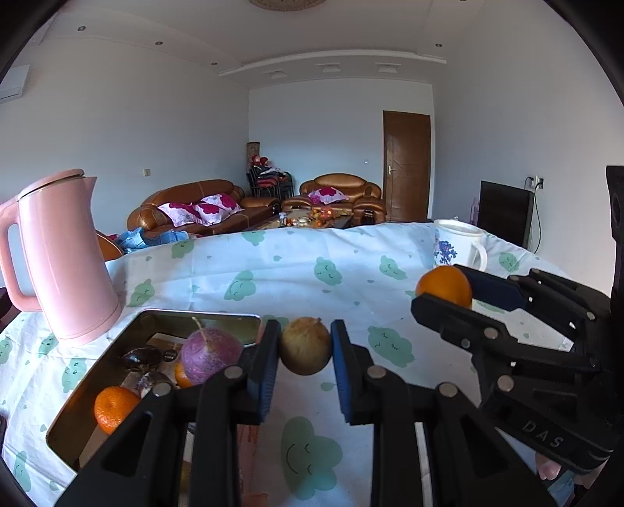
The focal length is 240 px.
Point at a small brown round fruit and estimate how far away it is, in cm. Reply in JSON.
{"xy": [305, 344], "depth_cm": 10.0}
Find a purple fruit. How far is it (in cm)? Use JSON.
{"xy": [211, 354], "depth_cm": 13.9}
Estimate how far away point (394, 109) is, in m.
3.353
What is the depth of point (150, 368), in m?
0.180
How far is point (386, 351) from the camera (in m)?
0.230
